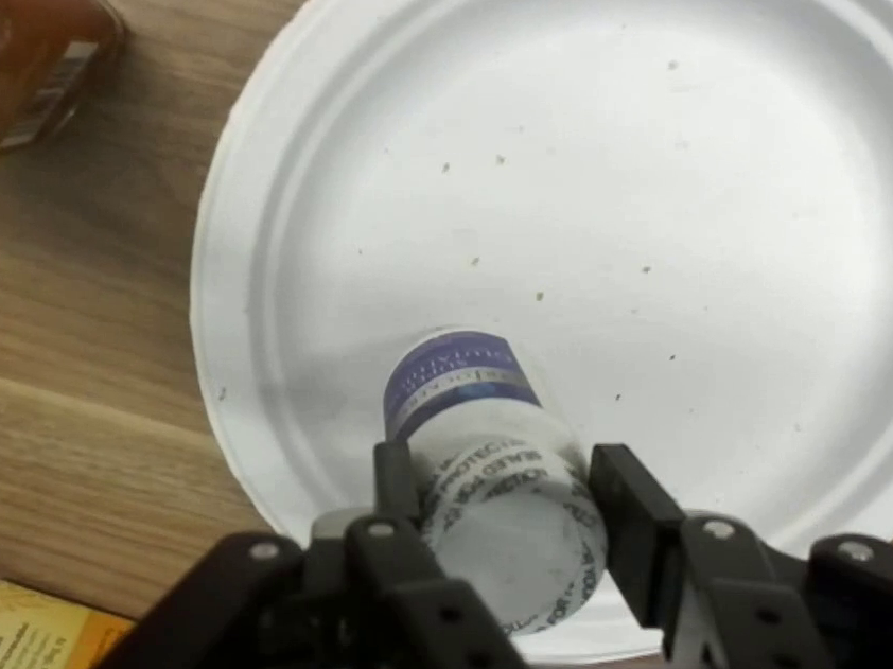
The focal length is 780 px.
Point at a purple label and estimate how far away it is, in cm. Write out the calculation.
Position in the image: (460, 367)
Edges: (384, 397), (518, 361)
Apparent span = sqrt((518 - 384)^2 + (397 - 361)^2) = 139 px
Actual span: about 3.6 cm
Depth = focal length * actual span / apparent span = 780 * 3.6 / 139 = 20.2 cm
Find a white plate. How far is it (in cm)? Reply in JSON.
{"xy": [701, 189], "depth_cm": 20.9}
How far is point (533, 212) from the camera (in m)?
0.212
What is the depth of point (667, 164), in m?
0.206
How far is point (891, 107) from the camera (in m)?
0.187
